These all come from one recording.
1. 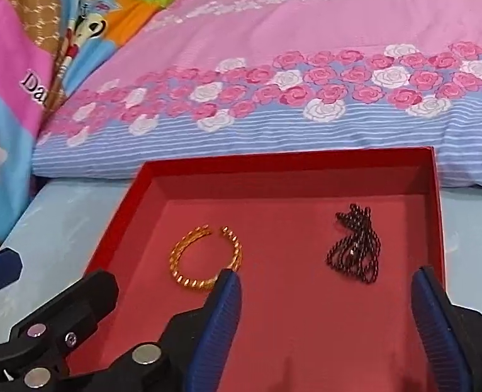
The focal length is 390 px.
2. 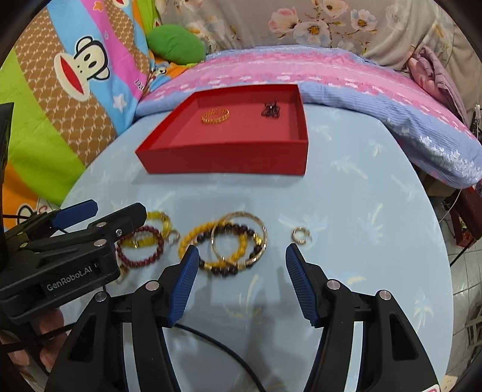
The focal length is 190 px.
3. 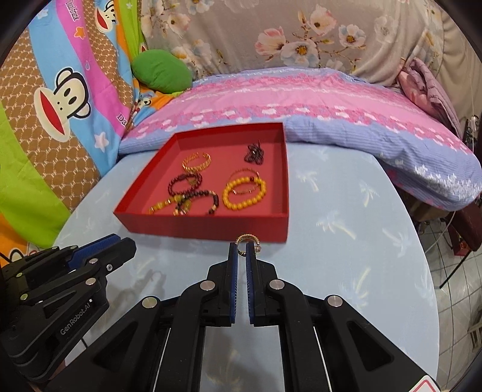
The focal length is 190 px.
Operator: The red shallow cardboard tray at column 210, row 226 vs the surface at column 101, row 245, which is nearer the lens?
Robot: the surface at column 101, row 245
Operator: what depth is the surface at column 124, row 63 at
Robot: 50.4 cm
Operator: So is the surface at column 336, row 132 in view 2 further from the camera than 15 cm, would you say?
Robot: yes
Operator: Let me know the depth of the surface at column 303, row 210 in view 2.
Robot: 19.5 cm
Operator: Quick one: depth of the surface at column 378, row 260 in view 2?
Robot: 14.2 cm
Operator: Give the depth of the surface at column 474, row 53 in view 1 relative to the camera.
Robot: 33.0 cm
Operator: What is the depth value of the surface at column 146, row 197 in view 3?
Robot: 30.5 cm
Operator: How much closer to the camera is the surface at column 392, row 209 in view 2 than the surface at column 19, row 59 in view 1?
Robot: 30.2 cm
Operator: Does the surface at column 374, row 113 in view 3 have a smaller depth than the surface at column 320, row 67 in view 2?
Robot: yes
